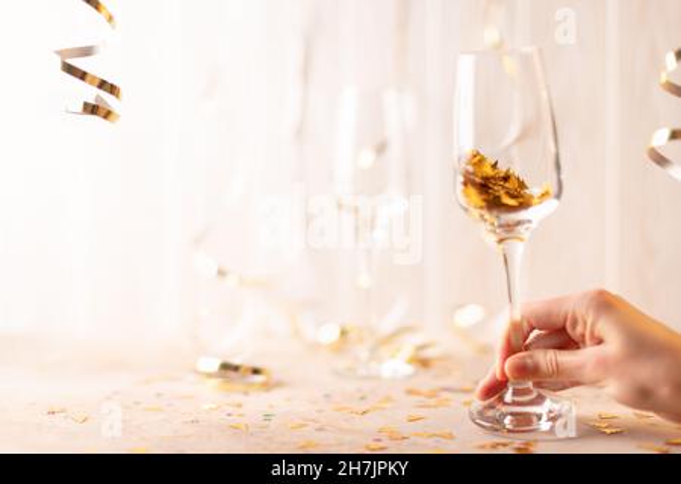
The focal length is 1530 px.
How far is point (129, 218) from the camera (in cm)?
124.4
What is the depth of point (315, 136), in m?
1.24
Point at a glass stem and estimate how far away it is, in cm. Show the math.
Pixel: (515, 303)
Opposite edges: (512, 239), (522, 392)
Size in the image = √((522 - 512)² + (392 - 239)²) = 153 px
Real size ≈ 8.7 cm
Depth = focal length · real size / size in the image = 1530 · 8.7 / 153 = 87.0 cm
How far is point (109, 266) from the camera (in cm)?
124.7
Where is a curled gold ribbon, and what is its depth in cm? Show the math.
Pixel: (233, 374)
Opposite edges: (195, 366), (271, 381)
Size in the image = √((271 - 195)² + (381 - 366)²) = 77 px
Real size ≈ 5.2 cm
Depth = focal length · real size / size in the image = 1530 · 5.2 / 77 = 103.3 cm
